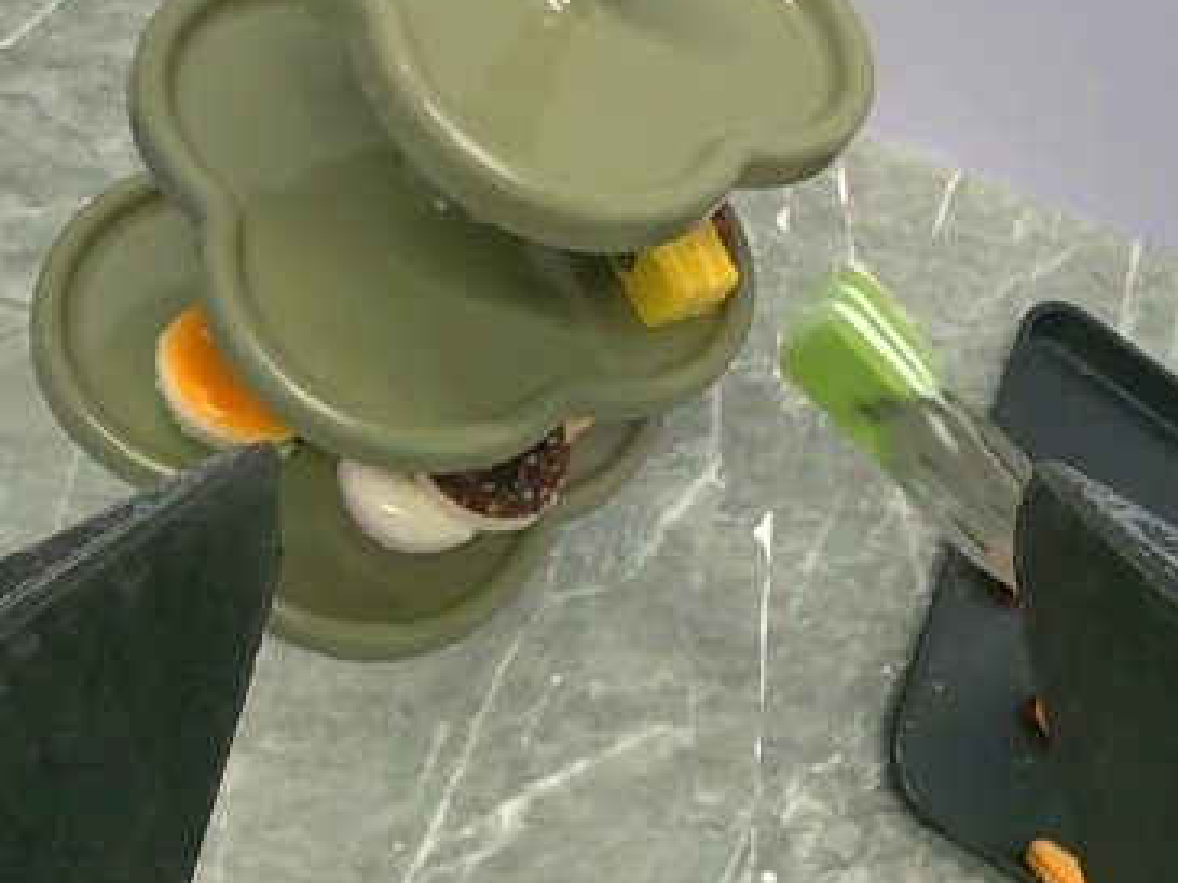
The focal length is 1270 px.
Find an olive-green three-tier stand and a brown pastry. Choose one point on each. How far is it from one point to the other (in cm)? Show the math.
Olive-green three-tier stand: at (522, 33), depth ≈ 37.3 cm
Brown pastry: at (500, 499), depth ≈ 51.3 cm
Gap in the image plane ≈ 15.8 cm
Depth gap = 51.3 - 37.3 = 14.0 cm
Straight-line distance = √(gap in the image plane² + depth gap²) = √(15.8² + 14.0²) = 21.1 cm
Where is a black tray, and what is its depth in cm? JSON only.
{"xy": [1082, 402], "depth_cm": 78.0}
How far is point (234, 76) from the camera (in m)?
0.46
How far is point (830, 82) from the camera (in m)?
0.42
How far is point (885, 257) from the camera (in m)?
0.76
